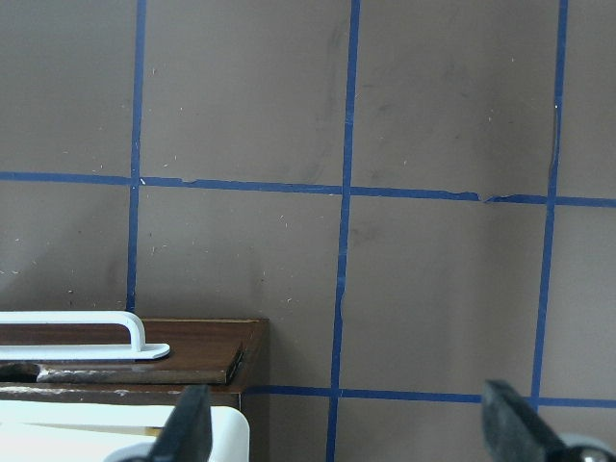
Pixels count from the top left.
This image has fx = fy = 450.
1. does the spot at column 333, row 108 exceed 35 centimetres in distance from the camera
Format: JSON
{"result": true}
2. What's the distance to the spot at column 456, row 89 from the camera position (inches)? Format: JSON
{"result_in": 20.1}
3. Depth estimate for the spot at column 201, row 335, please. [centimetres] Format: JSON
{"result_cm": 46.4}
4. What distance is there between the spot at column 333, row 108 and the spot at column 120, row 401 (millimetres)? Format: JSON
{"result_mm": 365}
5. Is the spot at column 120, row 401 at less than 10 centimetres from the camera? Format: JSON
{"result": false}
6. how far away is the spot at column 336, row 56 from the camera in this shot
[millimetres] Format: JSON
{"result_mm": 508}
